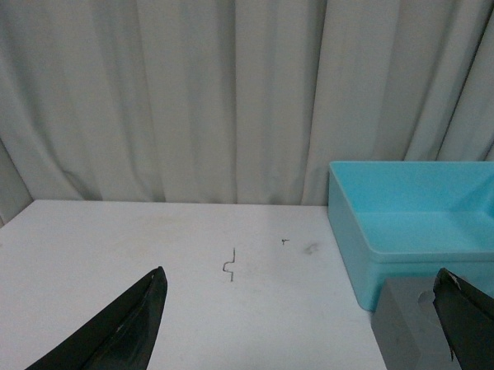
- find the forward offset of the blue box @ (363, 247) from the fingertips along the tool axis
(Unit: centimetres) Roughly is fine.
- around 23 centimeters
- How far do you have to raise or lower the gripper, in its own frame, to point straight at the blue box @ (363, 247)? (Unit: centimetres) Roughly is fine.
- down: 17 centimeters
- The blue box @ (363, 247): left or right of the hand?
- right
